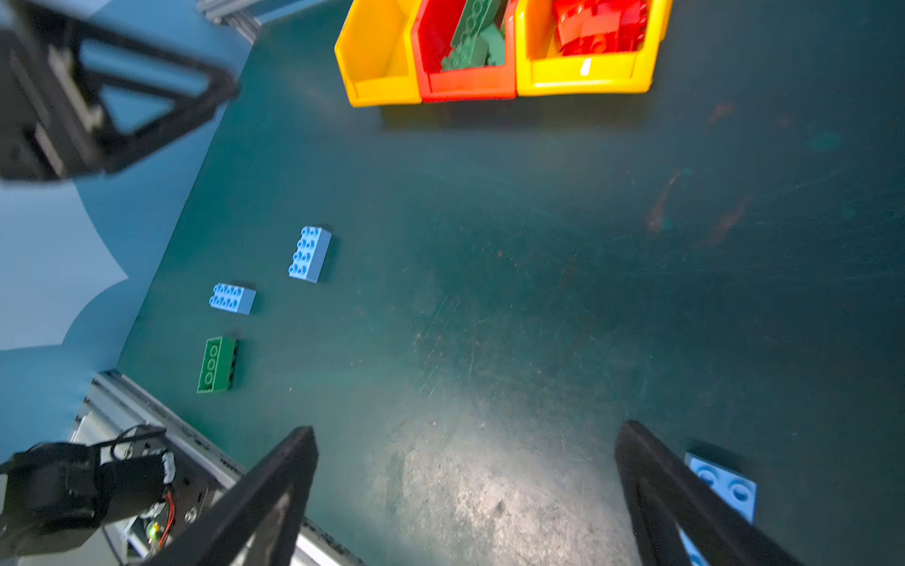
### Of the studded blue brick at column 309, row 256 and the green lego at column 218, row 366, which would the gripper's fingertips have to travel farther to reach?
The green lego.

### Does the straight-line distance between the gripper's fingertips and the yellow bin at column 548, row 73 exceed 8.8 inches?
Yep.

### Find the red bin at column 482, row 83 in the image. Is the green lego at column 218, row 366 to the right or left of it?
Left.

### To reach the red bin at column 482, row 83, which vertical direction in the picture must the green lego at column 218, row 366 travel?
Up.

